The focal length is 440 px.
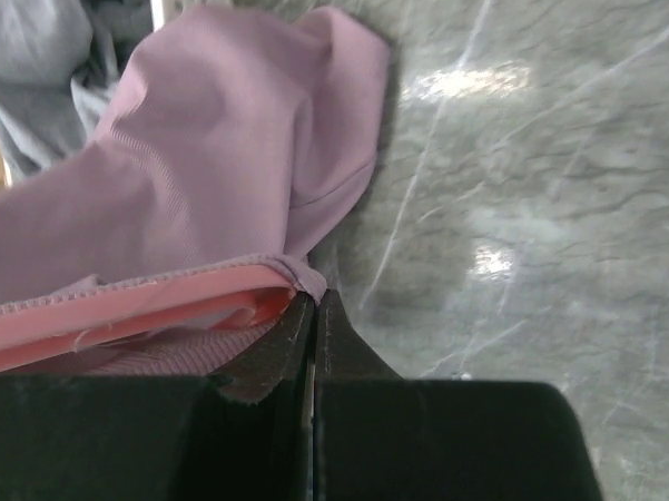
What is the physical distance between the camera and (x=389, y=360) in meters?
0.30

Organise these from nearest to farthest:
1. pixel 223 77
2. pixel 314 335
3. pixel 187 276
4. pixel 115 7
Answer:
1. pixel 314 335
2. pixel 187 276
3. pixel 223 77
4. pixel 115 7

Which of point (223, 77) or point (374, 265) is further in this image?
point (374, 265)

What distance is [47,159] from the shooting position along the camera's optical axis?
26.4cm

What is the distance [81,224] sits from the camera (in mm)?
176

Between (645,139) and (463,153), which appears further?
(463,153)

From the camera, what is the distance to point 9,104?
10.28 inches

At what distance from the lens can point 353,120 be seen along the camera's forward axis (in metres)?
0.26

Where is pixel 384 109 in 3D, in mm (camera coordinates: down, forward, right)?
(-86, 265, 30)

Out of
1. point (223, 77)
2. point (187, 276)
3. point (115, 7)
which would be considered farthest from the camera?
point (115, 7)

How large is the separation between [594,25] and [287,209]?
16.9 cm

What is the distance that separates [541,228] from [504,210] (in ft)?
0.07

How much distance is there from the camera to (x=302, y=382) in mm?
79

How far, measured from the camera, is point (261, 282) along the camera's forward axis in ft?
0.45

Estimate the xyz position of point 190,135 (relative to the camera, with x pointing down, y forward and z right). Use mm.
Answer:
(-56, 210, -70)

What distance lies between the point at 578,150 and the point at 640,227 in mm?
47

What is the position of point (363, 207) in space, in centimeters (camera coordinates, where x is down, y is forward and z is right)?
(-2.8, 28.9, 1.9)

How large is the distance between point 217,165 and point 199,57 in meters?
0.06

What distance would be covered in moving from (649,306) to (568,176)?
0.243ft

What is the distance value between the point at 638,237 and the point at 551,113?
0.07m

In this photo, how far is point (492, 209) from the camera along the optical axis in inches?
9.54

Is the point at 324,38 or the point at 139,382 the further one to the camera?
the point at 324,38

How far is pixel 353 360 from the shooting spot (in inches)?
3.36
